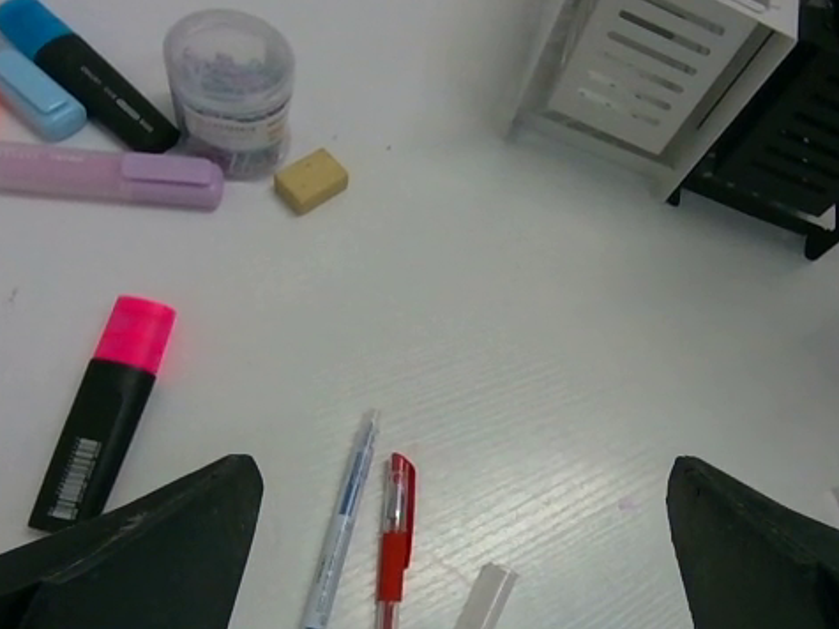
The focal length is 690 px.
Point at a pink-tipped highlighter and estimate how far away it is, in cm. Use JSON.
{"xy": [115, 389], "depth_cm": 28.8}
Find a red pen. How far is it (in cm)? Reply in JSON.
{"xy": [398, 527], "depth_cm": 30.6}
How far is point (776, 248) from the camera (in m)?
0.443
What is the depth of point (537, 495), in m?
0.335
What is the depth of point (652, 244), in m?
0.415
